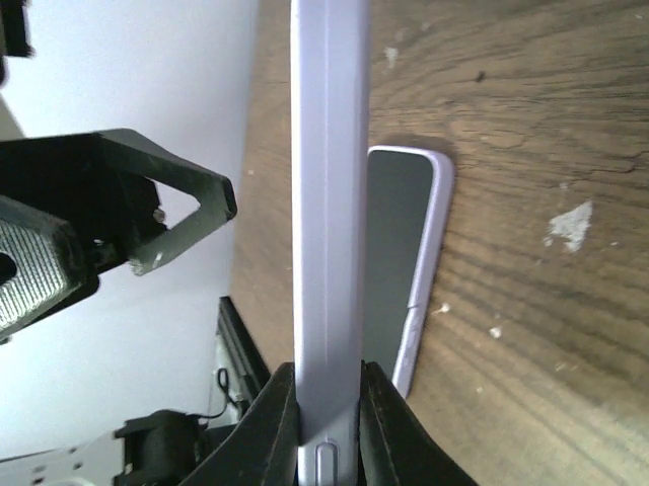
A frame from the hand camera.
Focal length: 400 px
Operator: what is distance of point (123, 118) to the camera
Answer in inches.
Robot: 22.1 inches
Operator: Could you check which is nearer to the camera, point (369, 321) or point (264, 73)?
Robot: Point (369, 321)
Operator: Tell me the distance between point (636, 118) and point (369, 321). Answer in inches.
Robot: 6.7 inches
Operator: 9 inches: is point (94, 43) farther than that from the camera?
Robot: Yes
Operator: what is distance between point (264, 73) and point (611, 292)
Answer in inches.
Robot: 18.2 inches
Operator: How far apart are point (123, 118) and point (94, 43) in real space, point to point, in inches?
Robot: 3.9 inches
Operator: Where along the depth axis is point (72, 217), counting from the camera, in inches?
Robot: 6.8 inches
Operator: What depth does the camera see point (636, 118) at, in inches?
Robot: 5.1 inches
